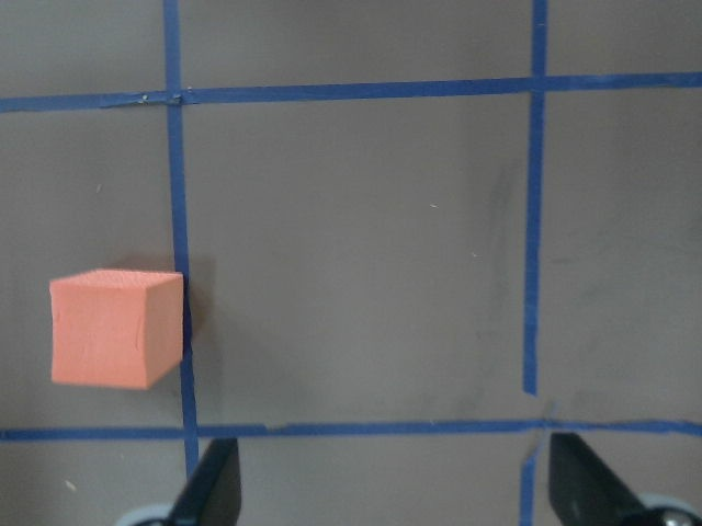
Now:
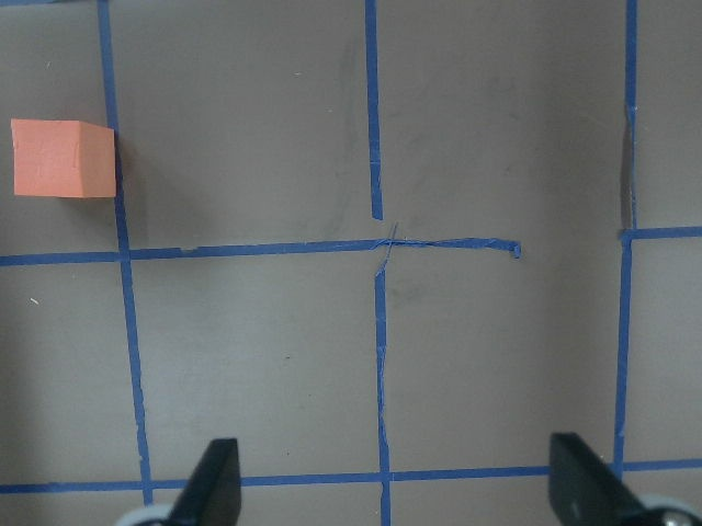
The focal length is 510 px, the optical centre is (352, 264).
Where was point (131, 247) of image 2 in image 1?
[199, 421]
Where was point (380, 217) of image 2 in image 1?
[533, 391]
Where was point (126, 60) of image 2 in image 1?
[202, 182]
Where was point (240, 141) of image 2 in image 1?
[351, 291]
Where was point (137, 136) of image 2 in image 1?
[213, 281]
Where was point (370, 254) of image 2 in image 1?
[516, 439]
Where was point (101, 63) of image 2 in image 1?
[168, 185]
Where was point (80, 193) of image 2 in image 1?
[143, 382]
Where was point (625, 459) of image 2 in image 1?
out of view
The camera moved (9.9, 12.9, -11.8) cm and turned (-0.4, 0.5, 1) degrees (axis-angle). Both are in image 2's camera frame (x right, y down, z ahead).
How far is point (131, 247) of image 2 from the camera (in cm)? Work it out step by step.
Match in image 1: (199, 421)
Lens distortion: small
Without the rotation = (199, 421) rotated by (0.4, -0.5, -1) degrees = (197, 420)
Shift in y = 420 - 247 = 173 px
Pixels from centre = 420 - 264 = 156 px
Depth = (focal length · move down - pixels from centre · move ahead) / shift = (510 · 12.9 - 156 · (-11.8)) / 173 = (6579 - (-1840.8)) / 173 = 8419.8 / 173 = 48.7 cm
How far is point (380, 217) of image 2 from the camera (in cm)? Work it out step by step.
Match in image 1: (533, 391)
Lens distortion: small
Without the rotation = (533, 391) rotated by (0.4, -0.5, -1) degrees = (530, 384)
Shift in y = 384 - 217 = 167 px
Pixels from centre = 384 - 264 = 120 px
Depth = (focal length · move down - pixels from centre · move ahead) / shift = (510 · 12.9 - 120 · (-11.8)) / 167 = (6579 - (-1416)) / 167 = 7995 / 167 = 47.9 cm
